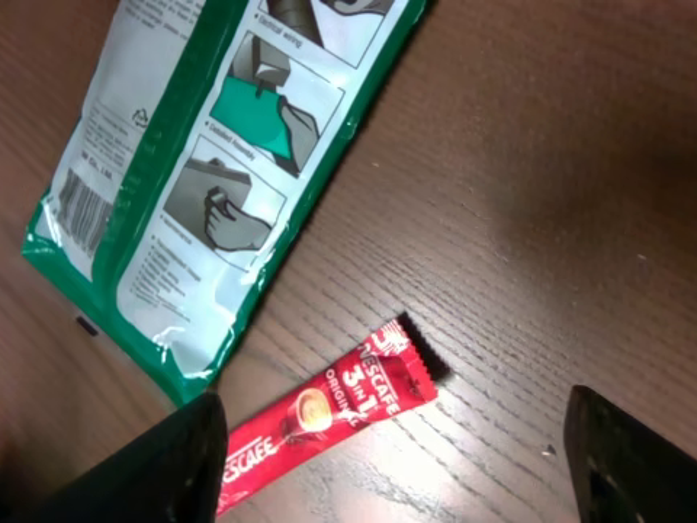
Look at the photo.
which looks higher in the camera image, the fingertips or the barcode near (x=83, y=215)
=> The barcode near (x=83, y=215).
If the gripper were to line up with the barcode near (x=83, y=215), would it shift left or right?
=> Left.
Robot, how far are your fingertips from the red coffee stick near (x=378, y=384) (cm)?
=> Approximately 8.9 cm.
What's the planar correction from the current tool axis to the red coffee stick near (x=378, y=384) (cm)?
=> Left by 0.4 cm; down by 4.9 cm.
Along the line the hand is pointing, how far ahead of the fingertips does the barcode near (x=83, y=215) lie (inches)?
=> Approximately 5.6 in.
